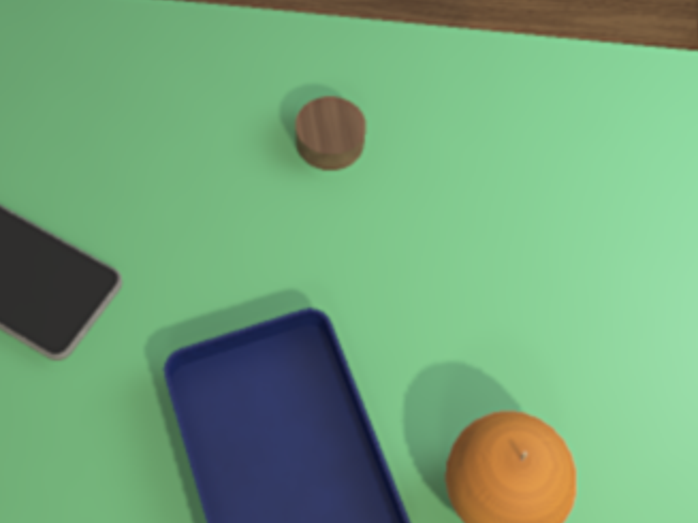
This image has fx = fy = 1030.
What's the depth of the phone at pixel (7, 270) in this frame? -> ~72.5 cm.
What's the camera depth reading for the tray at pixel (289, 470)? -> ~67.6 cm.
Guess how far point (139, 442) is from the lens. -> ~68.2 cm.
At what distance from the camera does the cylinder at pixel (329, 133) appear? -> ~77.4 cm.
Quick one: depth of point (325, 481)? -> ~67.4 cm.
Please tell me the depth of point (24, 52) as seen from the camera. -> ~82.5 cm.
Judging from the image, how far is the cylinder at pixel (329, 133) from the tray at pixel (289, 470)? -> ~25.1 cm.
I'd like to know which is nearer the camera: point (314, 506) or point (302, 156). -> Point (314, 506).
